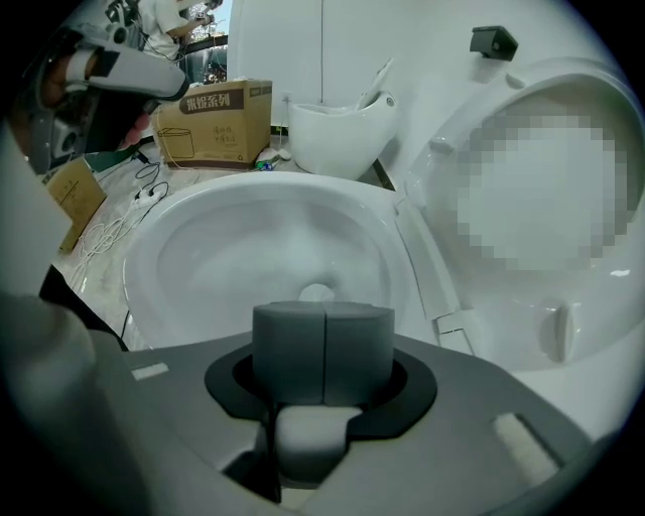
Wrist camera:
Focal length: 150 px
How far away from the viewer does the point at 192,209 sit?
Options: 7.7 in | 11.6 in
7.7 in
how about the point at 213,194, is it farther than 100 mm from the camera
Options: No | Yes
Yes
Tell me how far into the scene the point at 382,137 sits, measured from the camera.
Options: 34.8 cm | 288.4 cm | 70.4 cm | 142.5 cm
70.4 cm
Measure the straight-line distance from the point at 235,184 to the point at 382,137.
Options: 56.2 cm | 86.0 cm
86.0 cm
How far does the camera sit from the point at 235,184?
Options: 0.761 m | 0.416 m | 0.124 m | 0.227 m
0.227 m
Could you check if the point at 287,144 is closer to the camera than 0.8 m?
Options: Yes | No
No
